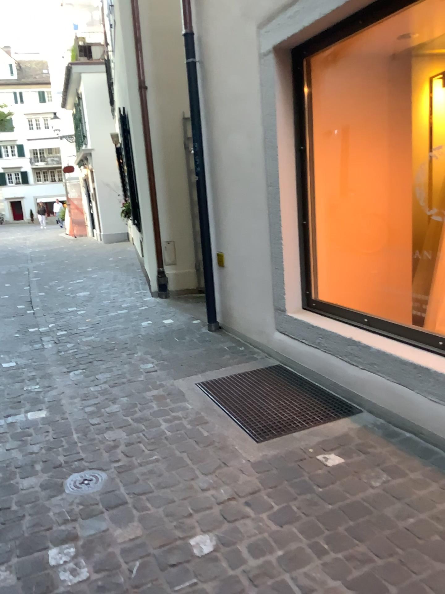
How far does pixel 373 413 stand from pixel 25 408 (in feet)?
6.76

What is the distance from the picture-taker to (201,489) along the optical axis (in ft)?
6.87

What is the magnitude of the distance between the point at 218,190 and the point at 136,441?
2.28 metres

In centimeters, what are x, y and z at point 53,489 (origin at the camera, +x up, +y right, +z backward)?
(-87, -73, -215)

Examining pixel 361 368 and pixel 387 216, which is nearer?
pixel 361 368

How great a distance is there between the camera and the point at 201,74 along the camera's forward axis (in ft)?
13.6

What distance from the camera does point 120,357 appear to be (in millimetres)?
3939

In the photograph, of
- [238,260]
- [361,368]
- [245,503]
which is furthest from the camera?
[238,260]

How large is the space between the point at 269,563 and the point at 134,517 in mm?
584

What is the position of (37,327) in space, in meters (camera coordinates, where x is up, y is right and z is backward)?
(-0.37, -1.87, -4.99)

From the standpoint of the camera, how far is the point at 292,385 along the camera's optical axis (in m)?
3.15

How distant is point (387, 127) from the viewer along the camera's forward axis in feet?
11.2

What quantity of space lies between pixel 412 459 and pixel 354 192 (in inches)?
74.3

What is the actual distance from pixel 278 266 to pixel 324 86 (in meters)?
1.21

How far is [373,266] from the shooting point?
3.56m

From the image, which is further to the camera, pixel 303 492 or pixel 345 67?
pixel 345 67

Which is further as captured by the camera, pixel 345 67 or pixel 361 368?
pixel 345 67

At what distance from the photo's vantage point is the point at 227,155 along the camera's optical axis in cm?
385

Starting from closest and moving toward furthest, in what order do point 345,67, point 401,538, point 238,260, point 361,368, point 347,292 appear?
1. point 401,538
2. point 361,368
3. point 345,67
4. point 347,292
5. point 238,260

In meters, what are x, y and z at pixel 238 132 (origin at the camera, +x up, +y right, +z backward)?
(1.16, 0.13, -3.60)

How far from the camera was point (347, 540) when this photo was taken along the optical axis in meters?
1.71

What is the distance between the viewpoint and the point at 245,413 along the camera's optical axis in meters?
2.78

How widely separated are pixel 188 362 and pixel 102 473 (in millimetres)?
1533
